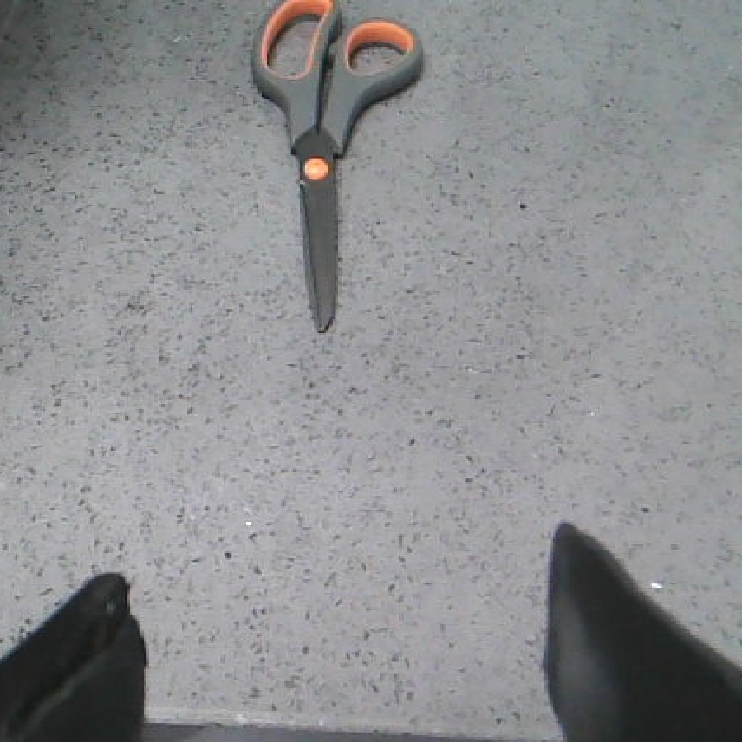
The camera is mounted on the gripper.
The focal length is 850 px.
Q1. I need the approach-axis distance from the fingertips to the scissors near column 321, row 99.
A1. 30.7 centimeters ahead.

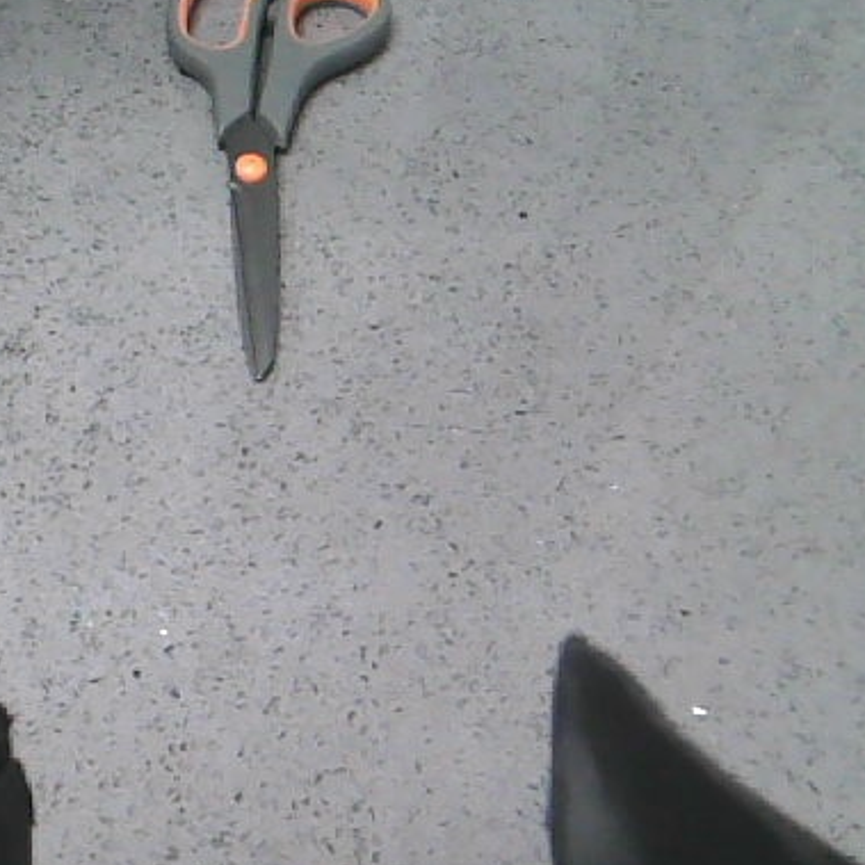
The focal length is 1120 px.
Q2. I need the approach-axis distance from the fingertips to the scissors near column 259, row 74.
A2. 31.1 centimeters ahead.

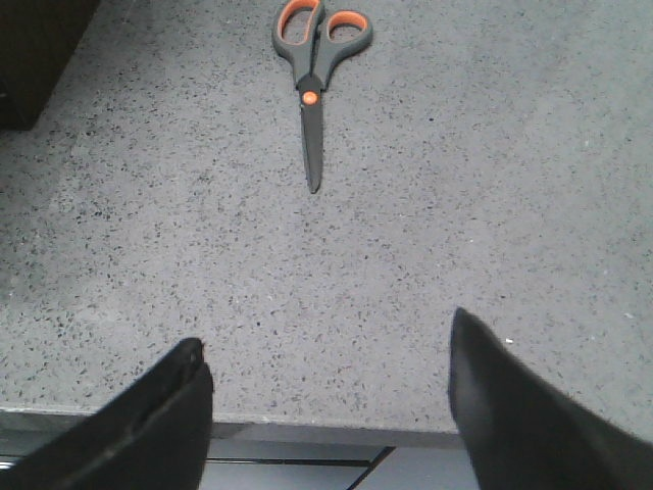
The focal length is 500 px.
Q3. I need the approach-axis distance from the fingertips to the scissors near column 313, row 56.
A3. 31.0 centimeters ahead.

